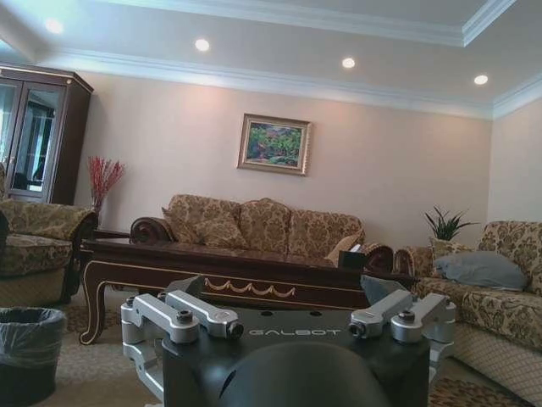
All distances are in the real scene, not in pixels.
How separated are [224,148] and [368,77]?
183.1 cm

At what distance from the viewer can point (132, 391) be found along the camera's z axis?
123.5 cm

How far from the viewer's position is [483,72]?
132.97 inches

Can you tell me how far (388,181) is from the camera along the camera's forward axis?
387.4 centimetres

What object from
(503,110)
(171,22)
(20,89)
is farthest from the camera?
(503,110)

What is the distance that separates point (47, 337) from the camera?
1.11 meters

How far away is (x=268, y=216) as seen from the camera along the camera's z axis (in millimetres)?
3505

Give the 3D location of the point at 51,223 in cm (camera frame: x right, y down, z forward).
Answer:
(-146.0, 12.0, 222.5)

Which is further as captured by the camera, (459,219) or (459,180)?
(459,180)

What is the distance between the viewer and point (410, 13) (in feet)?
9.24

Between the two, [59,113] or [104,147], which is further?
[104,147]

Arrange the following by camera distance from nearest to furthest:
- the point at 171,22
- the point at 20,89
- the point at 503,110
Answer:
the point at 171,22 → the point at 20,89 → the point at 503,110

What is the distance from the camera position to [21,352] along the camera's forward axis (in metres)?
1.05

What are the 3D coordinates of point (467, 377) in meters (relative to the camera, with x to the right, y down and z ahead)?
(1.062, 0.914, 1.743)

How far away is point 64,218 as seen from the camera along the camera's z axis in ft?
7.43

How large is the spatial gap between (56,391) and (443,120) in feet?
14.28

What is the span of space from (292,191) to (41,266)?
2.57 meters

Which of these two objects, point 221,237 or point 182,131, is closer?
point 221,237

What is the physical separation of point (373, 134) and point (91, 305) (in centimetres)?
339.9

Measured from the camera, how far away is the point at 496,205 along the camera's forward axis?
147.25 inches

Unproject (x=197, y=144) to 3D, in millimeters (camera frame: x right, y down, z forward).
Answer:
(-802, -708, 3843)

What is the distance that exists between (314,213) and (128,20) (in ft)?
8.71

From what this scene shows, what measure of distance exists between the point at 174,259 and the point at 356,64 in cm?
292.3
